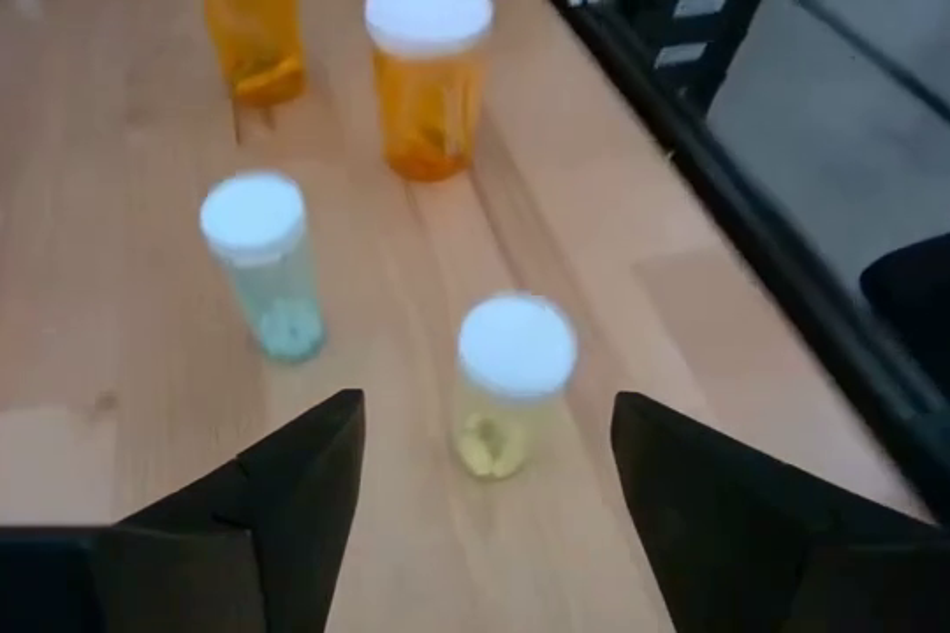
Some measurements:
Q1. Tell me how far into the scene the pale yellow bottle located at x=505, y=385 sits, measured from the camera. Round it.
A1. roughly 12 centimeters

